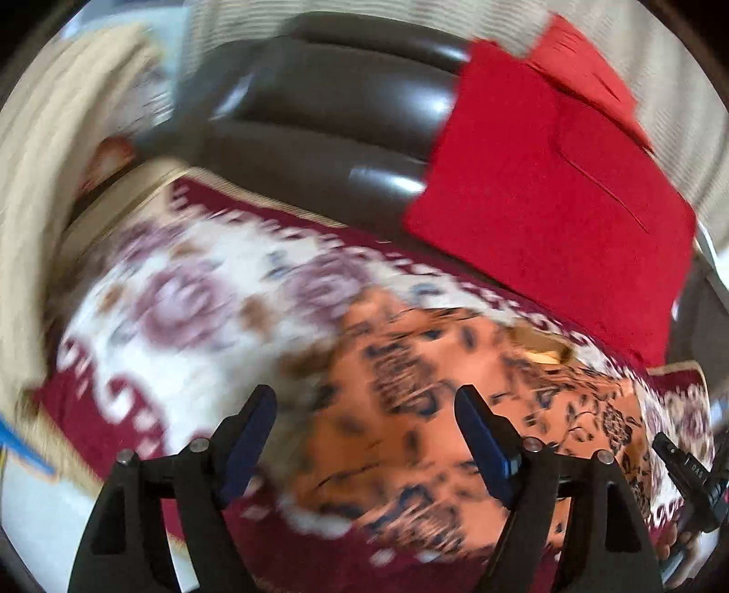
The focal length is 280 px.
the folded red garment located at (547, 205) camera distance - 17.3 inches
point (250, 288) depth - 12.0 inches
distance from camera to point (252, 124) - 18.0 inches
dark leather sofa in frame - Yes
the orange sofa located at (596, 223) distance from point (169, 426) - Can't see any orange sofa
